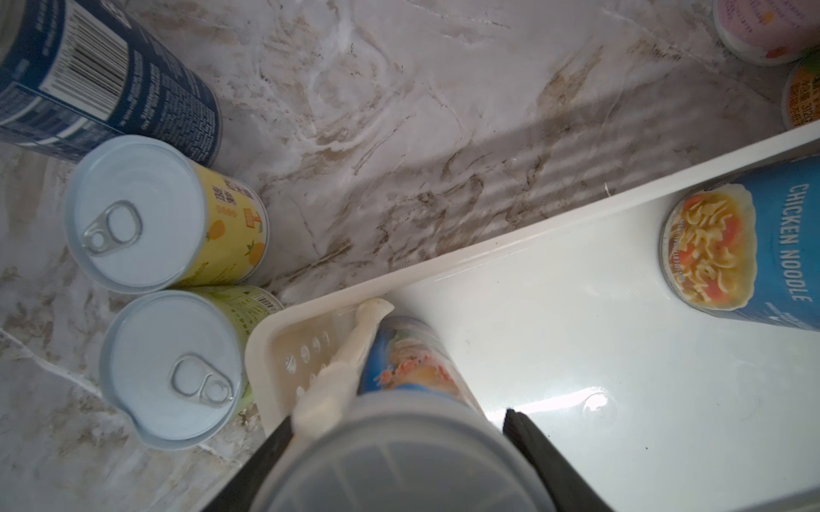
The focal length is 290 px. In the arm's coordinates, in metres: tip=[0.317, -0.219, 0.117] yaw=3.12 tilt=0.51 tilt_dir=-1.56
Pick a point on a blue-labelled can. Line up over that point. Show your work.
Blue-labelled can: pixel (741, 231)
Spot straight below the gripper: (407, 351)
Offset right in the image ≈ 0.168 m
Offset up in the image ≈ 0.068 m
Image right, in the arm's axes = (cos(yaw), sin(yaw)) = (cos(3.12), sin(3.12)) = (-1.000, 0.022)
Image up, in the arm's axes = (-sin(yaw), cos(yaw)) = (-0.022, -1.000)
Move = offset right × image right + offset up × image up = 0.168 × (-1.000, 0.022) + 0.068 × (-0.022, -1.000) = (-0.169, -0.064) m
Goal = tip + move = (0.317, -0.219) + (-0.169, -0.064) = (0.148, -0.283) m
Length of the move = √((-0.169)² + (-0.064)²) = 0.181 m
Lined up already (within 0.02 m)? 0.181 ≥ 0.02, so no
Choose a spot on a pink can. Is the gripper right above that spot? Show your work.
Pink can: pixel (747, 20)
Spot straight below the gripper: (407, 351)
Offset right in the image ≈ 0.210 m
Offset up in the image ≈ 0.195 m
Image right, in the arm's axes = (cos(yaw), sin(yaw)) = (cos(3.12), sin(3.12)) = (-1.000, 0.022)
Image up, in the arm's axes = (-sin(yaw), cos(yaw)) = (-0.022, -1.000)
Move = offset right × image right + offset up × image up = 0.210 × (-1.000, 0.022) + 0.195 × (-0.022, -1.000) = (-0.214, -0.190) m
Goal = tip + move = (0.317, -0.219) + (-0.214, -0.190) = (0.103, -0.409) m
Length of the move = √((-0.214)² + (-0.190)²) = 0.286 m
Lined up (within 0.02 m)? 0.286 ≥ 0.02, so no
